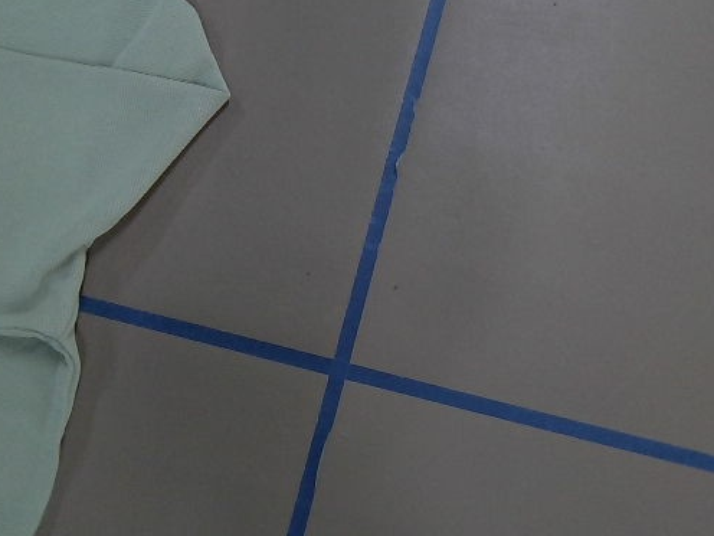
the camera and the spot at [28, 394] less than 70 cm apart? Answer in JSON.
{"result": true}
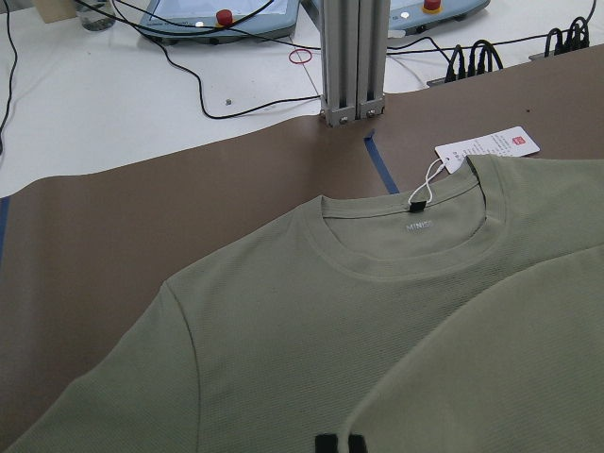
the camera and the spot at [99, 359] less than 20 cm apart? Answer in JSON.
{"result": false}
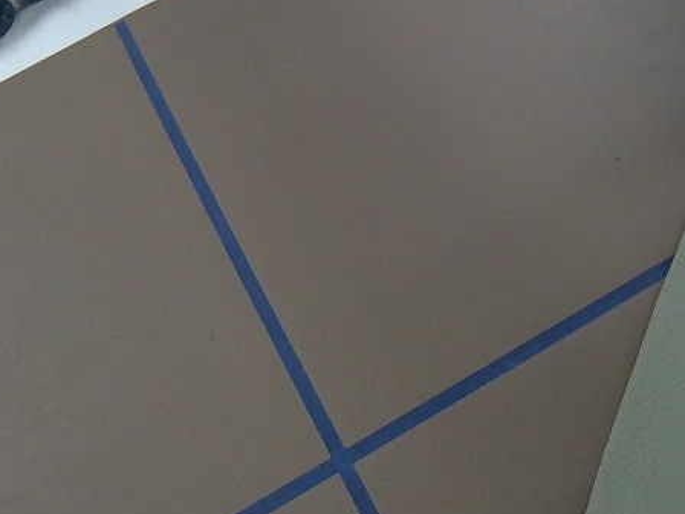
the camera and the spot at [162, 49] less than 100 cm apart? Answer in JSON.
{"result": true}
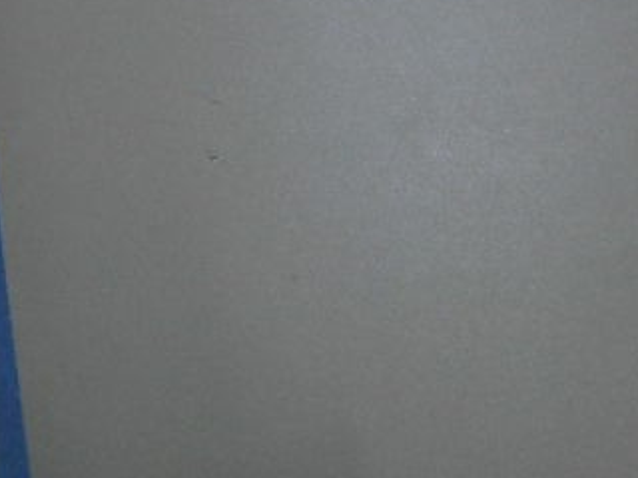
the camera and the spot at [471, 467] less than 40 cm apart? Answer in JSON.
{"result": true}
